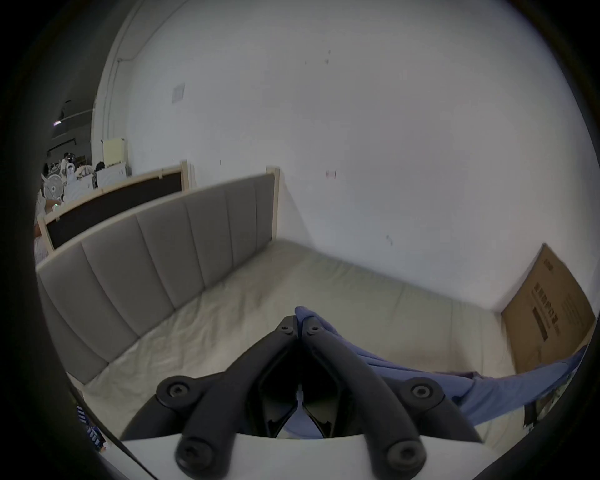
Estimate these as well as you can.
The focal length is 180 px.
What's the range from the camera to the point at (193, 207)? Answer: 18.6 in
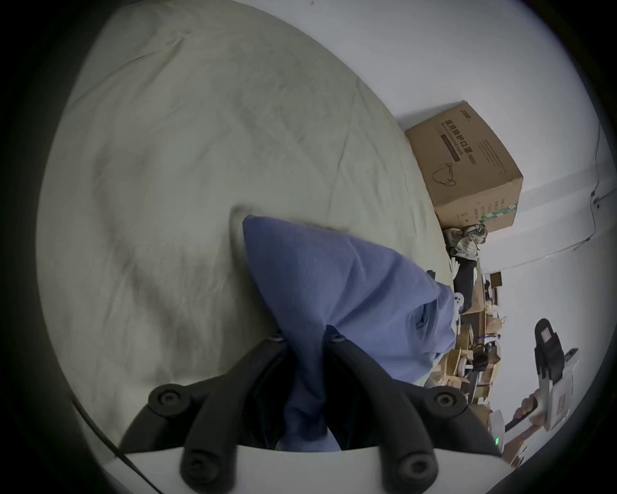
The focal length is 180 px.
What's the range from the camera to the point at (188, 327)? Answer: 3.2 in
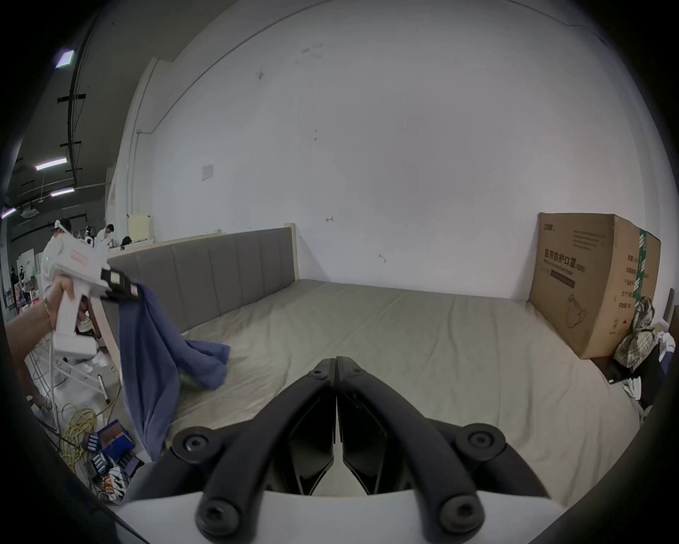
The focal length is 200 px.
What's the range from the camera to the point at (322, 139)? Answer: 43.3 in
